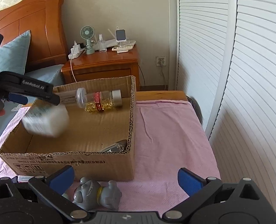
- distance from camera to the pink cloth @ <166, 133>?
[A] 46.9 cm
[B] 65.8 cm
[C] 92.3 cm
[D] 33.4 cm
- [D] 33.4 cm
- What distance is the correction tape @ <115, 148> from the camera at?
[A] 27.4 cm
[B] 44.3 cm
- [A] 27.4 cm
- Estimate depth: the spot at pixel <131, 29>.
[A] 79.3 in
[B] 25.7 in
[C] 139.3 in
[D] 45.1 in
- [D] 45.1 in
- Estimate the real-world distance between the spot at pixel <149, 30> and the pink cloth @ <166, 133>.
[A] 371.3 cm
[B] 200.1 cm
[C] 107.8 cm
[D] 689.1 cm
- [C] 107.8 cm
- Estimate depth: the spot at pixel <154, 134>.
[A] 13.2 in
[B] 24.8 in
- [A] 13.2 in
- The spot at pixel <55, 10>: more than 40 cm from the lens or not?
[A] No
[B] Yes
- [B] Yes
